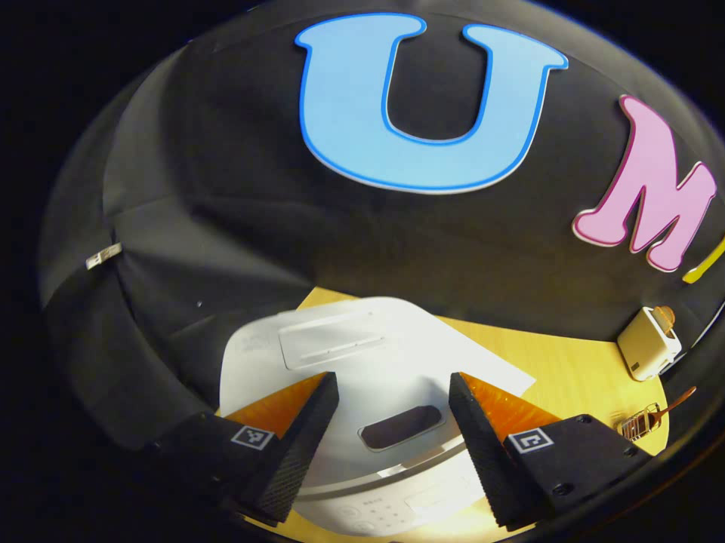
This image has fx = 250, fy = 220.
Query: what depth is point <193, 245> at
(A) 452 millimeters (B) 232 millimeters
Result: A
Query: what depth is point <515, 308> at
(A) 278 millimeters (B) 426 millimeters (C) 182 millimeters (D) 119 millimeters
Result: B
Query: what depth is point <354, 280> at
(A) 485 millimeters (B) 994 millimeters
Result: A
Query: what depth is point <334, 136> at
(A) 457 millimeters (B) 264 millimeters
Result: B
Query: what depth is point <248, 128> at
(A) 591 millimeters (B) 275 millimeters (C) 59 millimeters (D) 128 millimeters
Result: B
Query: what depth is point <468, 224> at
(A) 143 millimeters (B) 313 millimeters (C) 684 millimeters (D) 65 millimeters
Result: B
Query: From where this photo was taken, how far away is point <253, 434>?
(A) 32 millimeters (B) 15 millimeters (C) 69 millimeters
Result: C
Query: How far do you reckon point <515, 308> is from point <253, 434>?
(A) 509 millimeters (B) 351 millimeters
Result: A
